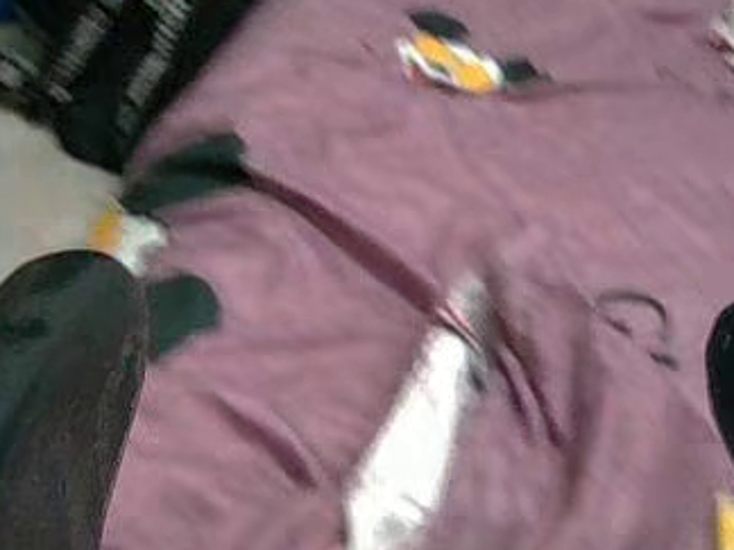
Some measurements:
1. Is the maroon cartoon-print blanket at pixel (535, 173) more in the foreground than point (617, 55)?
yep
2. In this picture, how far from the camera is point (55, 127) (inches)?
approximately 48.5 in
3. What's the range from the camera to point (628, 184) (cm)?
approximately 67.0 cm
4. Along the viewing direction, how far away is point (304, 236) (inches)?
approximately 20.6 in
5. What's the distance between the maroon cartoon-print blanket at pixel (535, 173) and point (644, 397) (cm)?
approximately 26.7 cm
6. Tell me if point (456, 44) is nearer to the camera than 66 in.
yep
